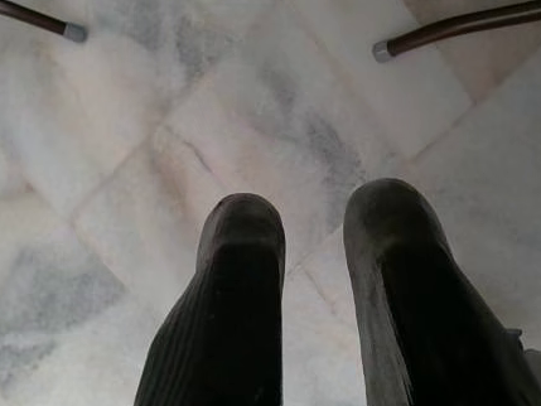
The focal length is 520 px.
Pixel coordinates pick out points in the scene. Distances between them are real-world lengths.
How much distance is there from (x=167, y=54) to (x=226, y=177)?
0.622 feet

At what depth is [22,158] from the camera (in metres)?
0.741

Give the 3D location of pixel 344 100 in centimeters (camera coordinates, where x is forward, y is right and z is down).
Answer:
(64.7, 9.4, -13.1)

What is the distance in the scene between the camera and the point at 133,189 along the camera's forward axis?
69.9 cm

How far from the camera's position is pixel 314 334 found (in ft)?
2.104

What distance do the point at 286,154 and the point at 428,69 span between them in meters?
0.204

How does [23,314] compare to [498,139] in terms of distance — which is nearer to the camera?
[498,139]

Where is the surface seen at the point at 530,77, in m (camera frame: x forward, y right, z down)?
(0.598, 0.308, -0.149)

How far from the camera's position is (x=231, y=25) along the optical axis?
0.680m

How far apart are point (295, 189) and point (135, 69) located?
0.918 ft

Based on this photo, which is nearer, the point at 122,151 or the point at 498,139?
the point at 498,139

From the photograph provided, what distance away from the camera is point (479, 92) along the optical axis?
2.005 feet

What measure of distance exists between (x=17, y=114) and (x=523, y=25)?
69.4 cm

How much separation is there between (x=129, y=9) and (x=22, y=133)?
0.237 metres

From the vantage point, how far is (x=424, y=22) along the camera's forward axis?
628 mm

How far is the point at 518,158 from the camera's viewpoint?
59.7 cm

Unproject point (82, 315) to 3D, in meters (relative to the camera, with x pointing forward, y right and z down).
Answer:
(0.706, -0.258, 0.154)

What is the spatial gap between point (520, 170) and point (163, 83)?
46.8 cm

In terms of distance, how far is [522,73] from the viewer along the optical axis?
23.61 inches

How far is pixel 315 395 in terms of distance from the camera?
0.633m
